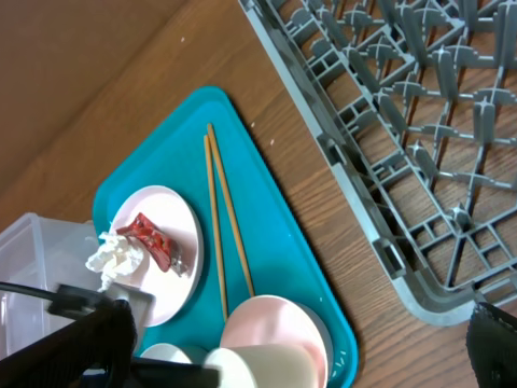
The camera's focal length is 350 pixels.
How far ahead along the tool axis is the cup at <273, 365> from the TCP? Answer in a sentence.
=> Measured along the approach axis, the fingertips are short of the cup at <273, 365> by 5.1 in.
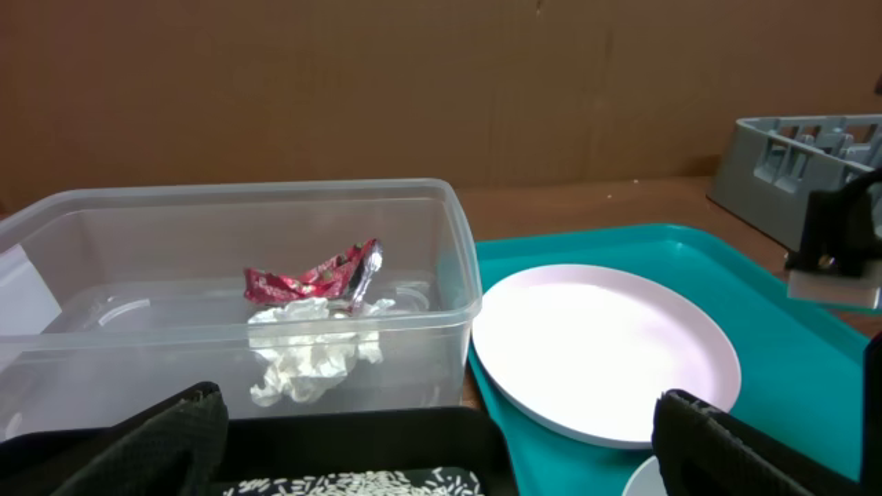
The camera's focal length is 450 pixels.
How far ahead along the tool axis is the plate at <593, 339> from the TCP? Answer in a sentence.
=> Measured along the approach axis, the fingertips are short of the plate at <593, 339> by 8.2 in.
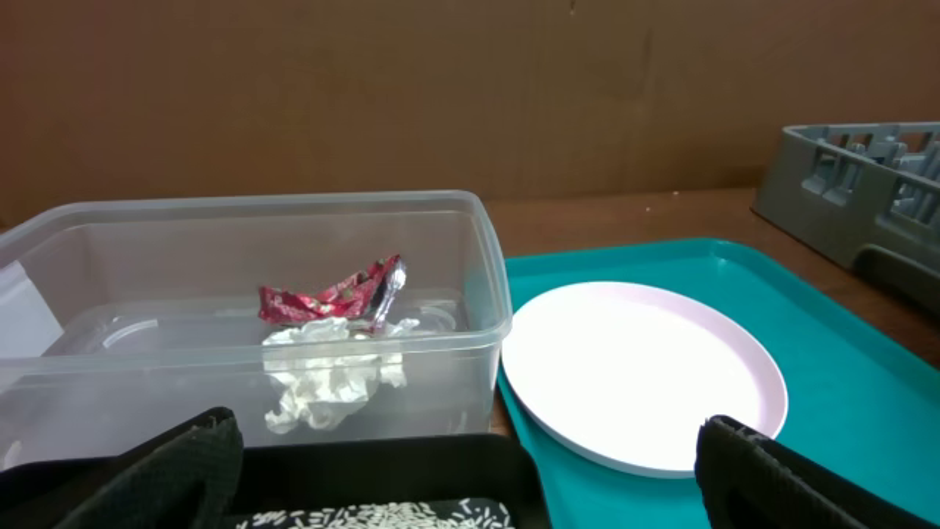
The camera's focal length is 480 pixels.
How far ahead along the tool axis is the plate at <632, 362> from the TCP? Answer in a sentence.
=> Measured along the approach axis, the fingertips are short of the plate at <632, 362> by 8.2 in.
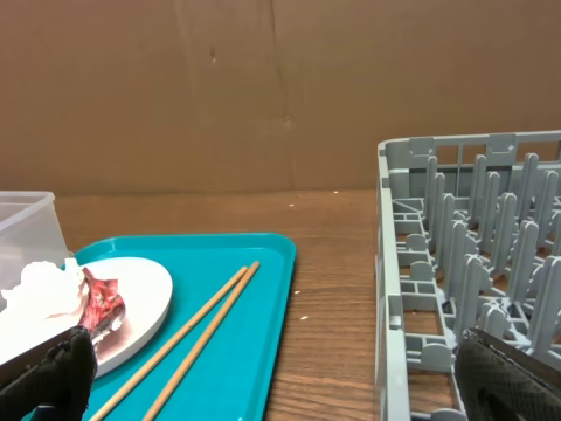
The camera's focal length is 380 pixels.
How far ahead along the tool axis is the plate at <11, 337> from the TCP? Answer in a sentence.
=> Measured along the approach axis, the fingertips are short of the plate at <11, 337> by 8.5 in.
